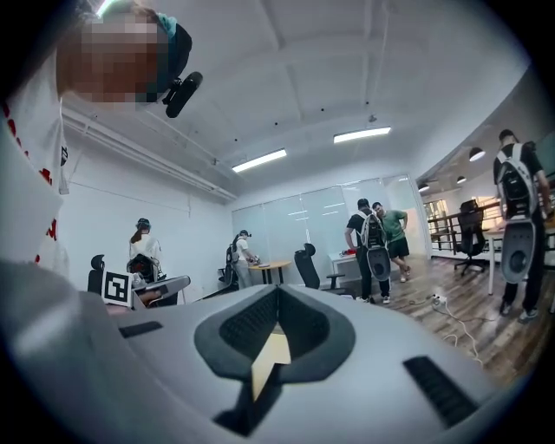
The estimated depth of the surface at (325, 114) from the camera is 2.25 m.
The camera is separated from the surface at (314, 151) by 3.32 m.
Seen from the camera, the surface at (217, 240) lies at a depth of 3.40 m.
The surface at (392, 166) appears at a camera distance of 2.59 m.
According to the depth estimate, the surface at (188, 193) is 2.80 m from the camera.
